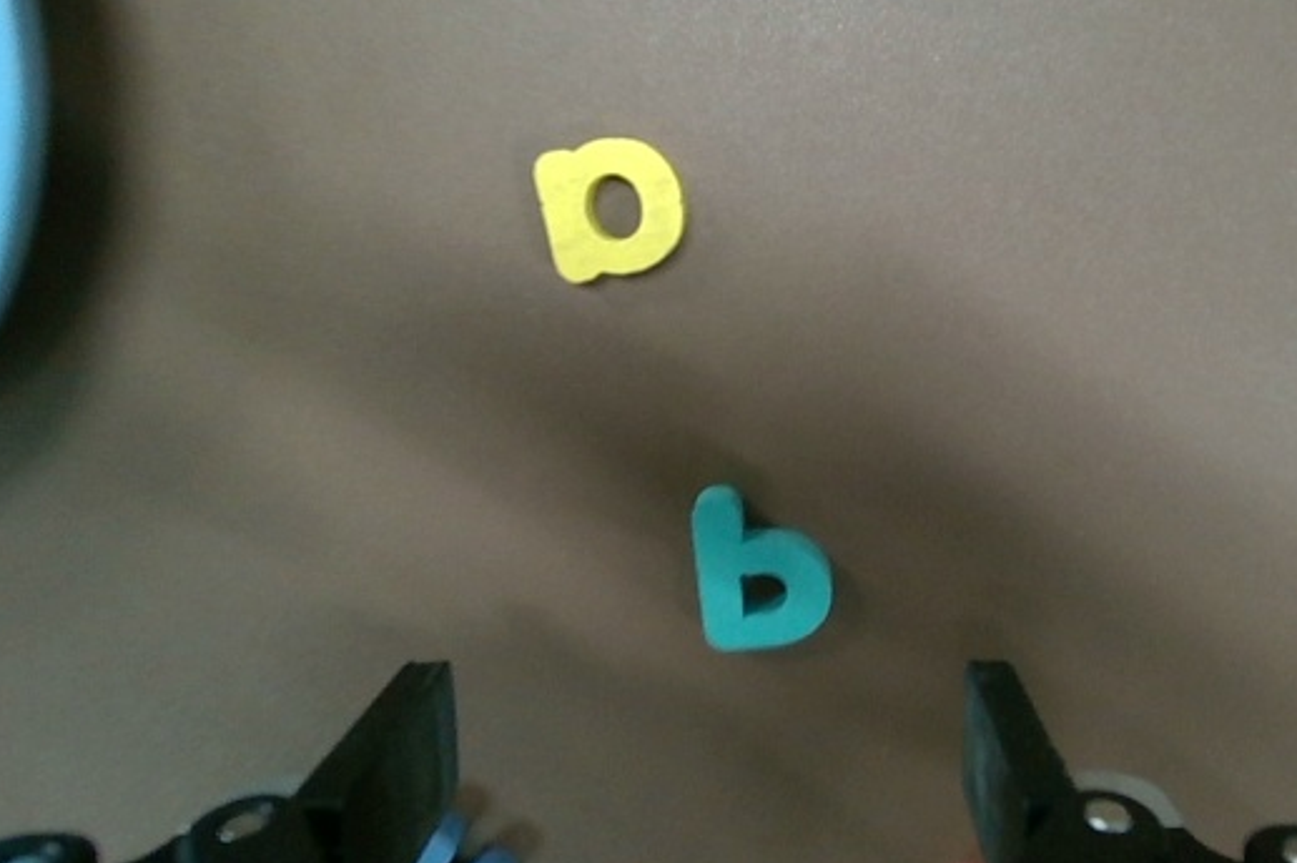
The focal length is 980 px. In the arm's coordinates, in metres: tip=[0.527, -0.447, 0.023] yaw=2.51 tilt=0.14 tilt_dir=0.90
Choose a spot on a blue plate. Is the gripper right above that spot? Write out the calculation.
Blue plate: at (1, 38)
Going straight down, the gripper lands at: (718, 611)
Offset right in the image ≈ -0.108 m
Offset up in the image ≈ 0.110 m
Image right, in the arm's axes = (cos(yaw), sin(yaw)) = (cos(2.51), sin(2.51)) = (-0.807, 0.590)
Image up, in the arm's axes = (-sin(yaw), cos(yaw)) = (-0.590, -0.807)
Move = offset right × image right + offset up × image up = -0.108 × (-0.807, 0.590) + 0.110 × (-0.590, -0.807) = (0.022, -0.152) m
Target = tip + move = (0.527, -0.447) + (0.022, -0.152) = (0.549, -0.599) m
Length of the move = √(0.022² + (-0.152)²) = 0.154 m
Lined up (within 0.02 m)? 0.154 ≥ 0.02, so no
